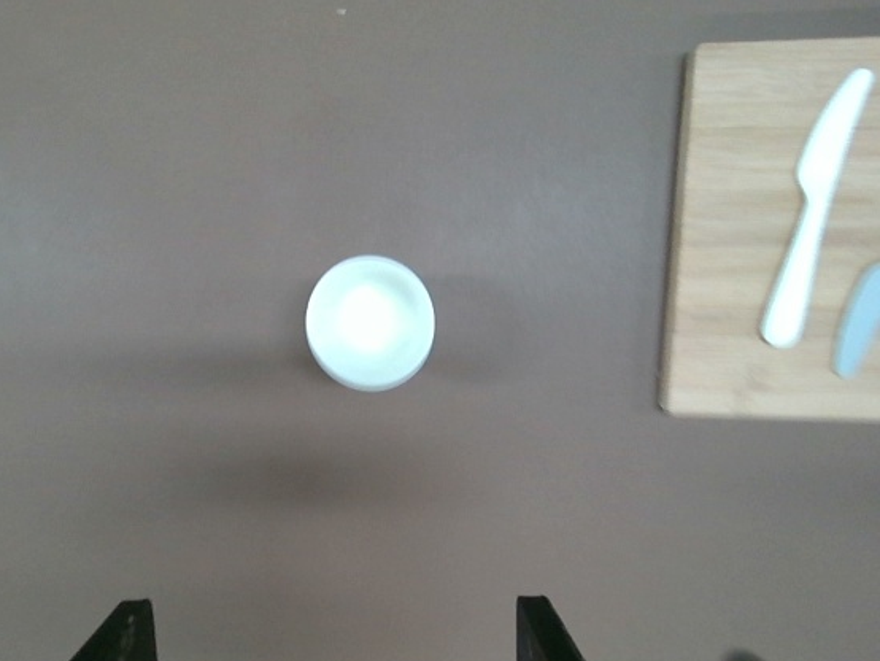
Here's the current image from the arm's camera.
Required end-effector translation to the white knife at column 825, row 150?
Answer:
Right 29.5 centimeters, up 17.9 centimeters and forward 23.7 centimeters.
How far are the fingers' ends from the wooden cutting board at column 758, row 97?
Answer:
41.0 centimeters.
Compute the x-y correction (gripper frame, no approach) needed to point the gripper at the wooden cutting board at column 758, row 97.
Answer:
Right 25.4 centimeters and up 21.2 centimeters.
